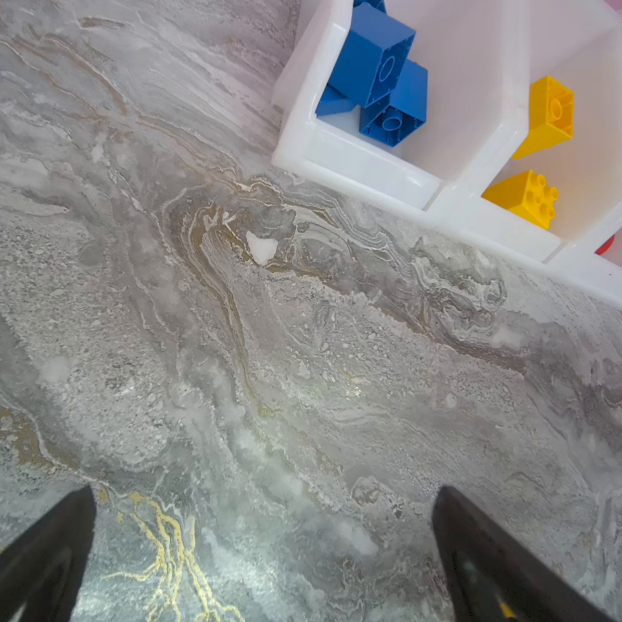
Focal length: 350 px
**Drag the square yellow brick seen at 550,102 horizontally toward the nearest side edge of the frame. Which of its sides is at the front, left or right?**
right

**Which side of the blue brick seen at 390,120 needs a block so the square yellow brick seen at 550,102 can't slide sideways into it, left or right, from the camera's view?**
right

